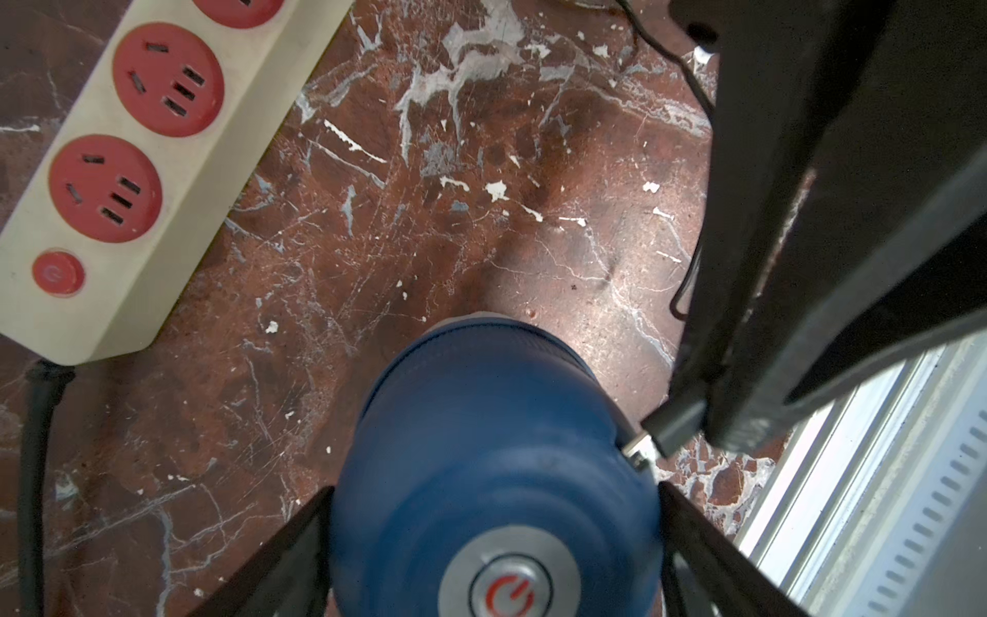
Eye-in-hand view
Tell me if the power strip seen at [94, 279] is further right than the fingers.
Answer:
no
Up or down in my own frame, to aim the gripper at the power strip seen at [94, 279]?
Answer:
up
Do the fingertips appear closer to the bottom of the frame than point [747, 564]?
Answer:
no
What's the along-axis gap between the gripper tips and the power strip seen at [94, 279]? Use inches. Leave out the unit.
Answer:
2.4
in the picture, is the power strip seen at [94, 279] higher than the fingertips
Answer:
yes
